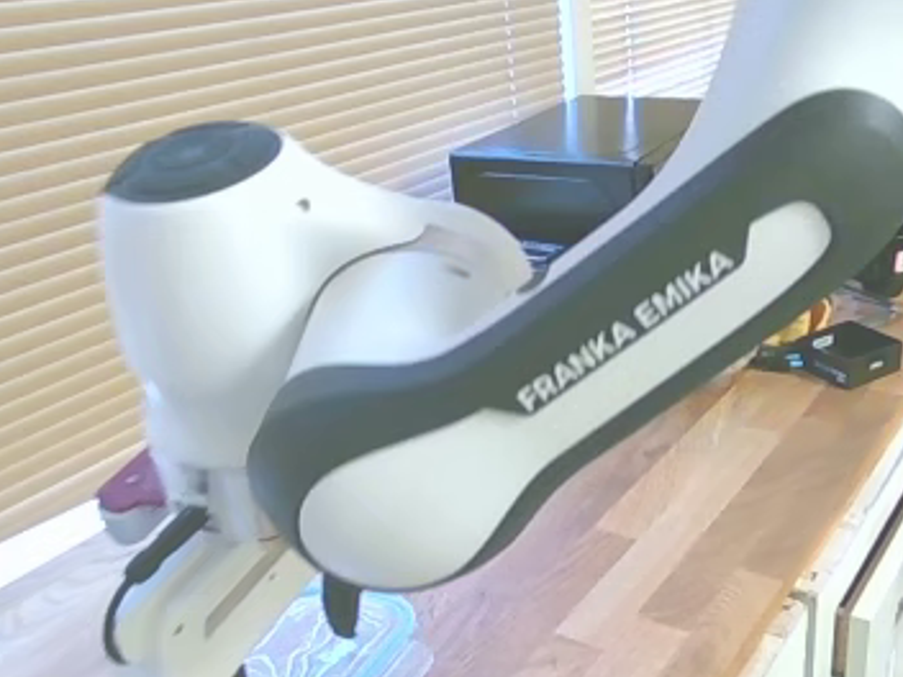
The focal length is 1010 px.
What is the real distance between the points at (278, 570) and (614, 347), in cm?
27.9
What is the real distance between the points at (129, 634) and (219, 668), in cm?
6.0
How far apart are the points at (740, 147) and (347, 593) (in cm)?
41.8
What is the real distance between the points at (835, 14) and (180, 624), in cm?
37.0
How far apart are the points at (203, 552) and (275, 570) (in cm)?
5.4
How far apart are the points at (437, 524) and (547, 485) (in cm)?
4.1
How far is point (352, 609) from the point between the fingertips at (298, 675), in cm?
5.0
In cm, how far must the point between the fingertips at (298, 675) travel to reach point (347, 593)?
5.8
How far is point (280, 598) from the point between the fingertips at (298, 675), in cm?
11.0
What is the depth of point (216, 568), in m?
0.471
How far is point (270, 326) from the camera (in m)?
0.414
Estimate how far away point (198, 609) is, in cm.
46.6
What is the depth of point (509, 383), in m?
0.330
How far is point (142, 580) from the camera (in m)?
0.442
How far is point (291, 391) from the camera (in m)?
0.360
